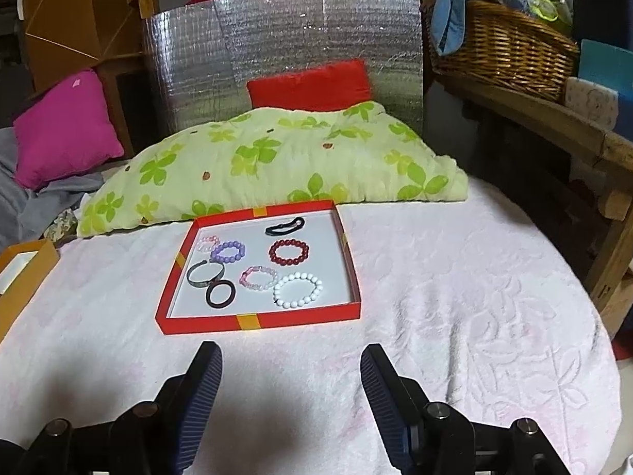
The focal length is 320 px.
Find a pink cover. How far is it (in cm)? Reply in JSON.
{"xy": [66, 135], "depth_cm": 73.7}
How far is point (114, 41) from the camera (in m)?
0.81
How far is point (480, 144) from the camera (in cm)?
99.1
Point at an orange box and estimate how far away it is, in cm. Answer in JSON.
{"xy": [20, 284], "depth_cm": 48.9}
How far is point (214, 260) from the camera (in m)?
0.51
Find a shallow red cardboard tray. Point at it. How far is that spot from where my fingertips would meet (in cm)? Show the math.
Where the fingertips would meet: at (291, 352), depth ~ 12.9 cm
Shallow red cardboard tray: at (338, 312), depth ~ 37.5 cm
Ahead = object depth - fingertip depth = 37.5 - 12.9 = 24.6 cm
Right of the fingertips ~ 5.9 cm
Down from the fingertips ~ 2.0 cm
Straight-line distance = sqrt(ahead**2 + right**2 + down**2) = sqrt(24.6**2 + 5.9**2 + 2.0**2) = 25.4 cm
